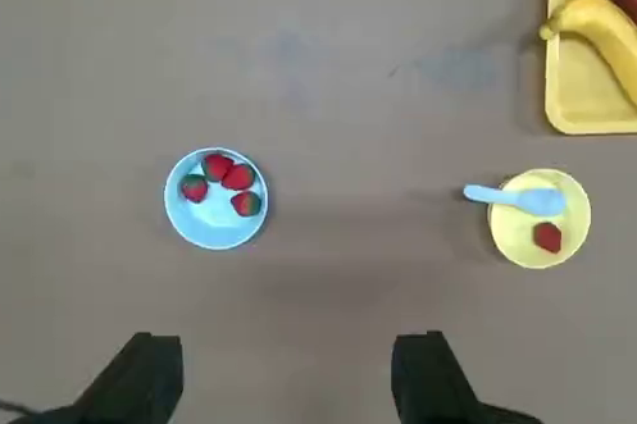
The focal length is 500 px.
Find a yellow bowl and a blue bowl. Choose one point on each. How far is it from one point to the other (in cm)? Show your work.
Yellow bowl: pixel (512, 224), depth ~ 61.7 cm
Blue bowl: pixel (209, 224), depth ~ 60.9 cm
Difference across the image ~ 37.5 cm
Depth difference = 61.7 - 60.9 = 0.8 cm
Straight-line distance = sqrt(difference across the image**2 + depth difference**2) = sqrt(37.5**2 + 0.8**2) = 37.5 cm
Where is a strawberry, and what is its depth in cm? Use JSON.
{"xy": [246, 203], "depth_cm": 59.0}
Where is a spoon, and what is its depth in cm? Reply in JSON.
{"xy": [542, 203], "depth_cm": 59.9}
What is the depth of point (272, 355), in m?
0.653
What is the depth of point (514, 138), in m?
0.614
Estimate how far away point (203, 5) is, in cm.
58.8
